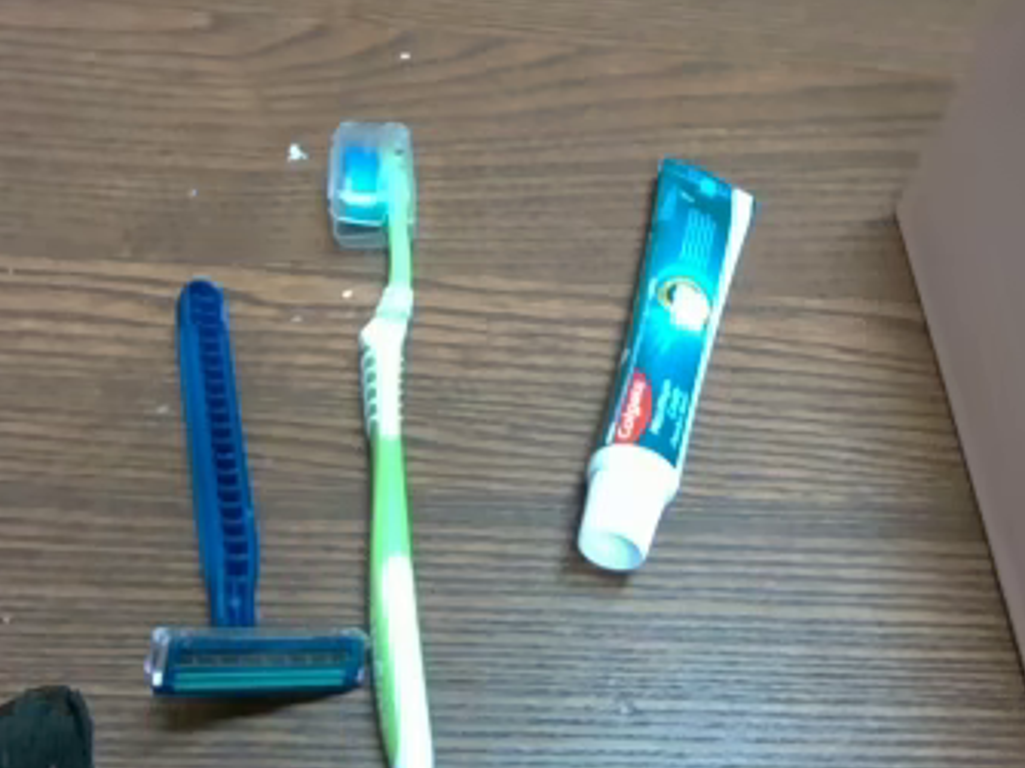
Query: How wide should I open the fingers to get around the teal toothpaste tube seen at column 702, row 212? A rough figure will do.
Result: 2 centimetres
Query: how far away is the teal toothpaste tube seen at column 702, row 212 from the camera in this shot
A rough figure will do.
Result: 30 centimetres
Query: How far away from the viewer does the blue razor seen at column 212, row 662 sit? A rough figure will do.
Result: 19 centimetres
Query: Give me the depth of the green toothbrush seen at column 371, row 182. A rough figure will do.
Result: 28 centimetres
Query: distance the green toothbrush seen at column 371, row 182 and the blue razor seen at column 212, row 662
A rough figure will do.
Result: 15 centimetres
